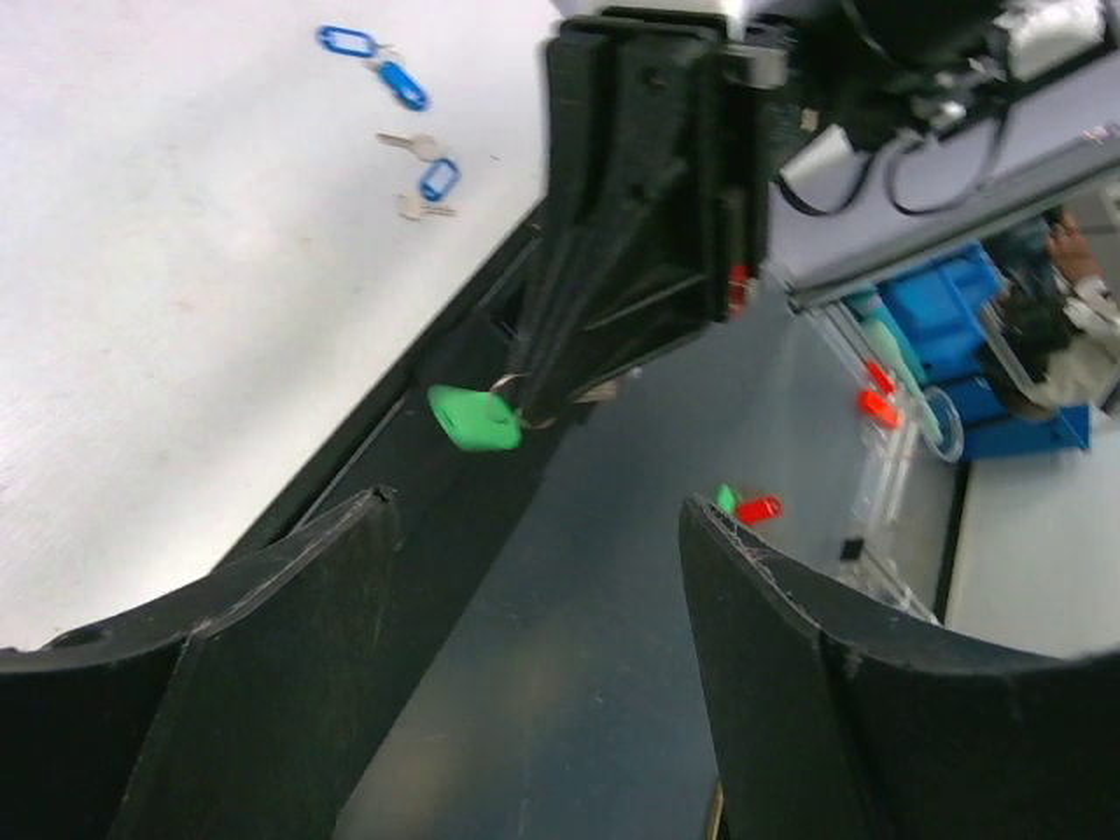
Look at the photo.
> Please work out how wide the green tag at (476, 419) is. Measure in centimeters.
2.6 centimeters.
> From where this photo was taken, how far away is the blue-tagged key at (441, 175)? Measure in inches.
23.0 inches.
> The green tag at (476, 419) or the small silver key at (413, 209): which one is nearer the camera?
The green tag.
